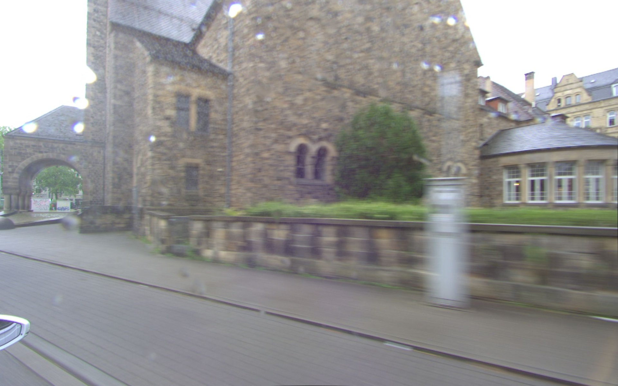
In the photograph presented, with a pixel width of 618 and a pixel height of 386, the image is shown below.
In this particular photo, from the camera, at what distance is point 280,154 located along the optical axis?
12.7m

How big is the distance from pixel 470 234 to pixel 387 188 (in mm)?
7438

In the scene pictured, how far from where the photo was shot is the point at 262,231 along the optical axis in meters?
6.89

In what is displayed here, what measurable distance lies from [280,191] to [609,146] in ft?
66.0

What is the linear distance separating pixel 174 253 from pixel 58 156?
91.5 ft

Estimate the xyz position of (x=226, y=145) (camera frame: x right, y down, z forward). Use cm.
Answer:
(-362, -223, 1383)

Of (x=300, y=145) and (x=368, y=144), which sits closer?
(x=368, y=144)

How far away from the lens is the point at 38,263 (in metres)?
7.60

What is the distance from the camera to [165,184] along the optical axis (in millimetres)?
12424

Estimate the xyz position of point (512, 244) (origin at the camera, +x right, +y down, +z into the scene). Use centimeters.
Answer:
(289, 62, 450)

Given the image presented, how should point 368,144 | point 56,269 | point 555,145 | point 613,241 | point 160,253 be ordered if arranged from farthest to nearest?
point 555,145 → point 368,144 → point 160,253 → point 56,269 → point 613,241

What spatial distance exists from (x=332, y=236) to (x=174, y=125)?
9480mm

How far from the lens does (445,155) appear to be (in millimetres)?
18798

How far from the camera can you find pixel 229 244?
7611mm

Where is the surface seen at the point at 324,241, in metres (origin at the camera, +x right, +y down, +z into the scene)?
(0.29, 0.78, 6.08)

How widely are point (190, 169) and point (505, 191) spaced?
21.1 meters

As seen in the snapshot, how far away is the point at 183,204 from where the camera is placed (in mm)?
12794

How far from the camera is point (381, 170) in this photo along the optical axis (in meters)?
14.0

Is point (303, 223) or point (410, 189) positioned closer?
point (303, 223)

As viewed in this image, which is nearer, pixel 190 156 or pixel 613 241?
pixel 613 241

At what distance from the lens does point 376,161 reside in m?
12.3

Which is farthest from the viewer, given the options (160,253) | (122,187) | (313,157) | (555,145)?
(555,145)

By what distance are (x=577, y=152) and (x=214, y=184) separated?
2149 cm
